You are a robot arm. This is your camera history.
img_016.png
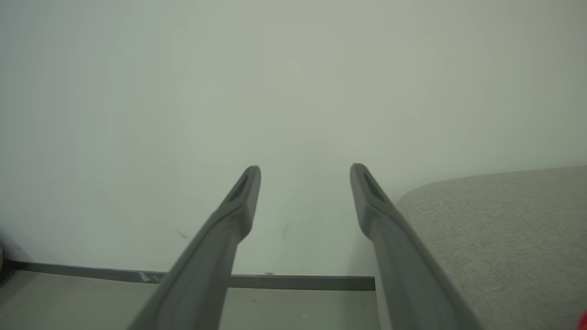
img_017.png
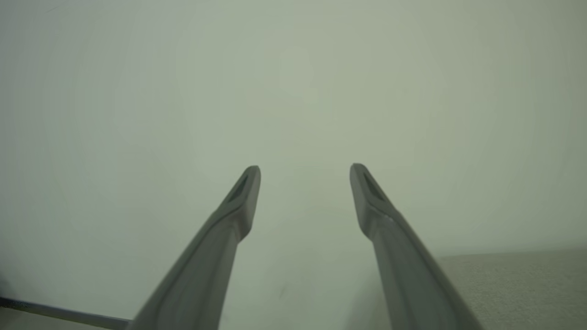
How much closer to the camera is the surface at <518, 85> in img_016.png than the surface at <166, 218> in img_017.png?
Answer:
0.179 m.
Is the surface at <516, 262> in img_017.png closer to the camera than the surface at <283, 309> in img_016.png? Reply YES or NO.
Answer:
YES.
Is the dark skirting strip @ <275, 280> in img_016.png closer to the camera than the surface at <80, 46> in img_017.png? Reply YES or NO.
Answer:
NO.
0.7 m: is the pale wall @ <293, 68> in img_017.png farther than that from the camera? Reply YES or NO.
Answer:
NO.
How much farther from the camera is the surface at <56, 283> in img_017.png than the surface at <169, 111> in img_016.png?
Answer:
0.223 m.
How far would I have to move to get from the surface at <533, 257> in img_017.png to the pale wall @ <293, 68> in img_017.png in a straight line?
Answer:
0.439 m.
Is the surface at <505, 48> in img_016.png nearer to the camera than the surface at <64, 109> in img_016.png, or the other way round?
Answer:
The surface at <505, 48> in img_016.png.
